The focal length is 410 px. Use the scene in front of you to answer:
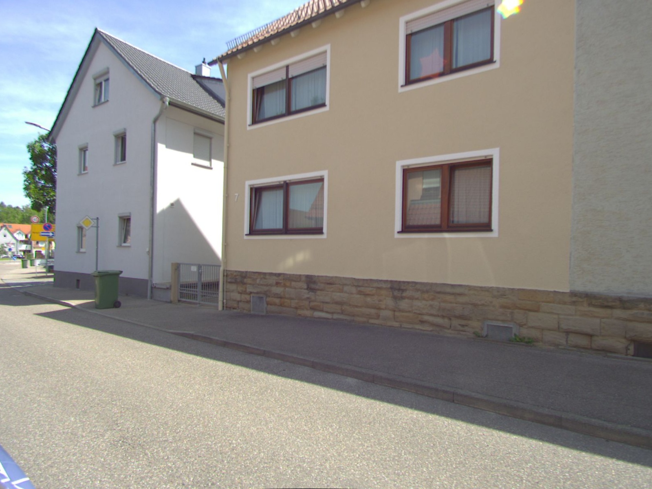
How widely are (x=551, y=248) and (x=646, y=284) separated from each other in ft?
4.01

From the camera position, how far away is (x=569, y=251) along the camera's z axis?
20.8 ft

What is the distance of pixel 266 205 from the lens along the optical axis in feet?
35.2

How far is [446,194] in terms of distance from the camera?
7.61m

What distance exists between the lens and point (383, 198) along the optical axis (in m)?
8.21

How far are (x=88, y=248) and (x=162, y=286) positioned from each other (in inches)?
191

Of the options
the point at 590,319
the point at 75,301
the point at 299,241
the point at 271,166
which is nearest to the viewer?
the point at 590,319

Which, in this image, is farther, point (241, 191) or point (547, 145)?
point (241, 191)

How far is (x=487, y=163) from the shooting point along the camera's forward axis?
7.23 metres

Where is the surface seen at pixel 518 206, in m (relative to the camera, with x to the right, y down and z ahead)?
(3.13, -0.60, 6.76)

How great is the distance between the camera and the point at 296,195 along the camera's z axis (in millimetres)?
10120

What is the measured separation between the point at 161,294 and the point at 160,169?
4.03 metres

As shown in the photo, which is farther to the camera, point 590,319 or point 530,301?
point 530,301

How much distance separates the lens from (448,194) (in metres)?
7.61

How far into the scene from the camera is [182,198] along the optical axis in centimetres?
1415

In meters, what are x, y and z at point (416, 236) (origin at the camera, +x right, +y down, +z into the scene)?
(1.71, -0.14, 7.76)

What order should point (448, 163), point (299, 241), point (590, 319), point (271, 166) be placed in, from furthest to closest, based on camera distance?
point (271, 166) → point (299, 241) → point (448, 163) → point (590, 319)

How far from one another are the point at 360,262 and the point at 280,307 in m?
2.42

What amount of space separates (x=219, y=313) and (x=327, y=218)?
421cm

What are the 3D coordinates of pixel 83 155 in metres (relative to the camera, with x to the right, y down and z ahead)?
(-10.34, -3.70, 16.94)

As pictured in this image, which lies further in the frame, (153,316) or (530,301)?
(153,316)

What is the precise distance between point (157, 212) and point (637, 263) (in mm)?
12445

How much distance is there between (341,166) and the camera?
888 cm
